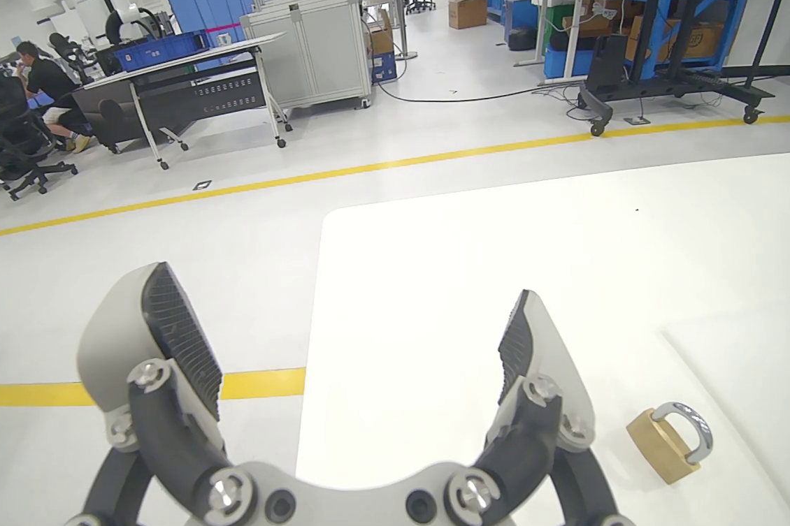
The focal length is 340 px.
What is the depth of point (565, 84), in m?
2.573
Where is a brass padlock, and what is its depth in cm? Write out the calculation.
Pixel: (658, 441)
Edges: (653, 409), (696, 469)
Size in the image = √((696 - 653)² + (469 - 409)²) = 74 px
True size ≈ 4.4 cm
Depth = focal length × true size / size in the image = 340 × 4.4 / 74 = 20.2 cm
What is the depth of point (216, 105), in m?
2.741
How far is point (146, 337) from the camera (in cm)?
8.6
